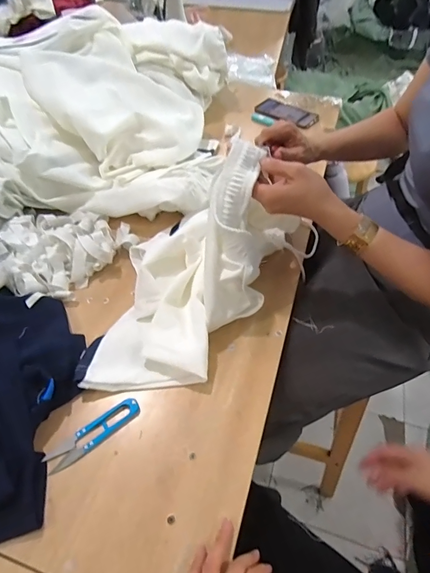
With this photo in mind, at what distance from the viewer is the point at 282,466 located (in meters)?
1.152

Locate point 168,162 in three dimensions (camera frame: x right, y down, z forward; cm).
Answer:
(-9.5, -25.5, 73.7)

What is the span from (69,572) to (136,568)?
67 mm

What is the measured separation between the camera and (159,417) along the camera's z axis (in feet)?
1.486

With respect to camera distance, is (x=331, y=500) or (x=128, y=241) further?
(x=331, y=500)

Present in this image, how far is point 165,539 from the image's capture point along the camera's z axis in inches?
14.74

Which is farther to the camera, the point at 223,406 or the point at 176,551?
the point at 223,406

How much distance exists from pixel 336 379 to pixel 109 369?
0.322m

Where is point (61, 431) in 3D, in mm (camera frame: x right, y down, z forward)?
(-189, 179, 442)

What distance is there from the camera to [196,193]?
65.2 cm

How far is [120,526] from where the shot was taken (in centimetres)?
37.9

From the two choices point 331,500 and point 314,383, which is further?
point 331,500

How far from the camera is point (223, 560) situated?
356mm

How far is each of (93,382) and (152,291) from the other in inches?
5.92

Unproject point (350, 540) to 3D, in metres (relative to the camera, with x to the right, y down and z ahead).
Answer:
(0.390, 0.730, 1.033)

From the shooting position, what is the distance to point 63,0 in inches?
55.01

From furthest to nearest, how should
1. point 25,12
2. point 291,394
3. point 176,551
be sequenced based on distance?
point 25,12, point 291,394, point 176,551

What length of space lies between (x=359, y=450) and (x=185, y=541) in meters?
0.997

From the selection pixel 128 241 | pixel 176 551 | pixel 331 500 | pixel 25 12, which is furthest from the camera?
pixel 25 12

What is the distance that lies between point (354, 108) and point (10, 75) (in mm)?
1758

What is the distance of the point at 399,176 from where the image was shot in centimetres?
59.9

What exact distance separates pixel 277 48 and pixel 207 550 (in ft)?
5.748

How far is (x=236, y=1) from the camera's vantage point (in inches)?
73.29
